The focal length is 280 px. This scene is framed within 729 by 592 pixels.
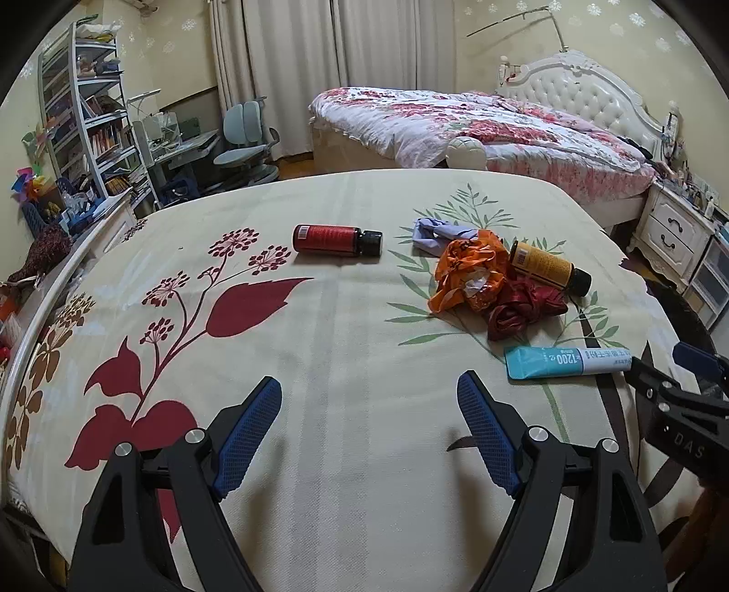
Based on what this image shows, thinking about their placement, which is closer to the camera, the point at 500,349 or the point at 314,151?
the point at 500,349

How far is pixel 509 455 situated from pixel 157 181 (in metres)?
2.221

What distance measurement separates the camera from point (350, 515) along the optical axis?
9.7cm

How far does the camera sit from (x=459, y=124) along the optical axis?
595 mm

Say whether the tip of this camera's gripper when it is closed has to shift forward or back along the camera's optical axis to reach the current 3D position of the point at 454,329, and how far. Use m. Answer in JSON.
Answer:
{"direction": "forward", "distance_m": 0.034}

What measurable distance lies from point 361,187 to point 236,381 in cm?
27.0

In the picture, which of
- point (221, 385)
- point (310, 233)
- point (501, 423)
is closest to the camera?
point (501, 423)

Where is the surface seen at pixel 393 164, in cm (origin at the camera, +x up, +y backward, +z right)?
(37.0, -66.1, 7.2)

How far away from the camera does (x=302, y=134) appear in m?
2.347

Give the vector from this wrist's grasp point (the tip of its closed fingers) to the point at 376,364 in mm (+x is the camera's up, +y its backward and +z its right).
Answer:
(2, -21, 6)

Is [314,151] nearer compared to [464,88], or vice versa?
[314,151]

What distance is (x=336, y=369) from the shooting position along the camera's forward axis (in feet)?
0.499

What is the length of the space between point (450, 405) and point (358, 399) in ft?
0.156

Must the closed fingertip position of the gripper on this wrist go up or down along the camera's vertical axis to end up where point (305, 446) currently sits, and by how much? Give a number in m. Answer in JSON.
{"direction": "down", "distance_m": 0.033}

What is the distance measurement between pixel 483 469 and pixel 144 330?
0.261 metres

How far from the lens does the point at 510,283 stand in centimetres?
15.2

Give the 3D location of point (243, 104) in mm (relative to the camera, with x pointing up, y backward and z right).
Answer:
(1690, -1731, -1027)

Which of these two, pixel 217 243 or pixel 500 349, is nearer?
pixel 500 349

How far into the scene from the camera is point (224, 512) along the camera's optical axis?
9.5 cm

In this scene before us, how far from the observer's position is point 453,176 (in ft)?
1.123

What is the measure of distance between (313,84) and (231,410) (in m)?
2.910

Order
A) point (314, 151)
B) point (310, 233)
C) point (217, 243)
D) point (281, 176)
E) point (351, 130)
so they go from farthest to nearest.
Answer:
point (281, 176) > point (314, 151) > point (351, 130) > point (217, 243) > point (310, 233)

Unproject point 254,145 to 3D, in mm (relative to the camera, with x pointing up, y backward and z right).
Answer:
(1388, -1981, -967)

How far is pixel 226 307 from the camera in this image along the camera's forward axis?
0.636 feet

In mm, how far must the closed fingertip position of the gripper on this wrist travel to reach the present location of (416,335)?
48

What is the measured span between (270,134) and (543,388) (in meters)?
2.580

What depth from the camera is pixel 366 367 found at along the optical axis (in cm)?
15.1
